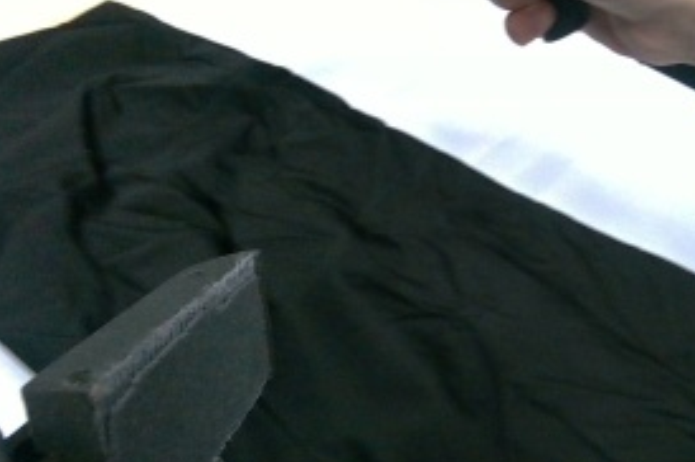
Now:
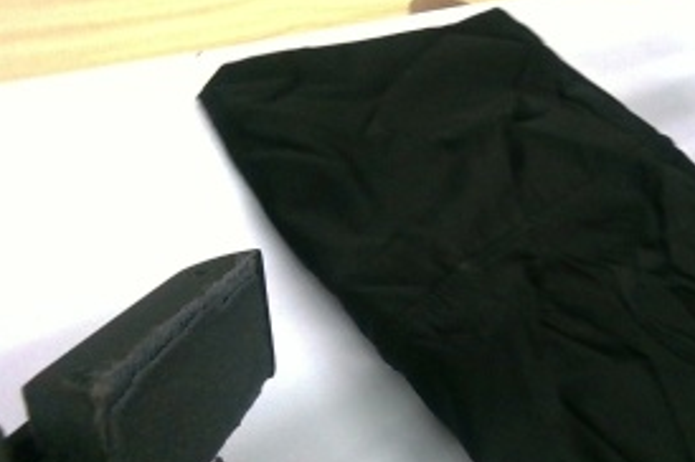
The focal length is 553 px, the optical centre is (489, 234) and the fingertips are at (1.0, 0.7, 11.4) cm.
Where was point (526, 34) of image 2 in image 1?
[141, 16]
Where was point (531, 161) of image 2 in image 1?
[130, 111]
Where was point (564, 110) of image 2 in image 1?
[182, 68]
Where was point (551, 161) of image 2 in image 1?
[150, 110]
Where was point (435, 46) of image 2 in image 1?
[45, 44]
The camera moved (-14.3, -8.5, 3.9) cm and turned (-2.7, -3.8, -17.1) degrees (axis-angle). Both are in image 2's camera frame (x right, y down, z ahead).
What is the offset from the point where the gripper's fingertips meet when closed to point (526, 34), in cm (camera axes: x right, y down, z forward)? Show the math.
Same point in image 1: (141, 16)
Lens distortion: small
With the camera's turn undone = (141, 16) rotated by (2.7, 3.8, 17.1) degrees = (263, -93)
Shift in x = 263 - 526 = -263 px
Pixels from centre = 263 - 489 = -226 px
Depth = (focal length * move right - pixels from centre * move ahead) / shift = (553 * (-14.3) - (-226) * 3.9) / (-263) = (-7907.9 - (-881.4)) / (-263) = -7026.5 / (-263) = 26.7 cm
Right of the camera = (x - centre x) * depth / focal length = (526 - 489) * 26.7 / 553 = 1.8 cm
Down from the camera = (y - centre y) * depth / focal length = (34 - 234) * 26.7 / 553 = -9.7 cm
Offset = (right, down, depth) - fingertips = (1.8, -9.7, 26.7) - (1.0, 0.7, 11.4) = (0.8, -10.4, 15.3) cm
Between the fingers? no
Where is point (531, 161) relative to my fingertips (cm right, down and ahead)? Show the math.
Same point in image 1: (130, 111)
Lens distortion: small
With the camera's turn undone = (130, 111) rotated by (2.7, 3.8, 17.1) degrees = (228, -4)
Shift in x = 228 - 531 = -303 px
Pixels from centre = 228 - 489 = -261 px
Depth = (focal length * move right - pixels from centre * move ahead) / shift = (553 * (-14.3) - (-261) * 3.9) / (-303) = (-7907.9 - (-1017.9)) / (-303) = -6890 / (-303) = 22.7 cm
Right of the camera = (x - centre x) * depth / focal length = (531 - 489) * 22.7 / 553 = 1.7 cm
Down from the camera = (y - centre y) * depth / focal length = (161 - 234) * 22.7 / 553 = -3.0 cm
Offset = (right, down, depth) - fingertips = (1.7, -3.0, 22.7) - (1.0, 0.7, 11.4) = (0.7, -3.7, 11.3) cm
Between the fingers? no
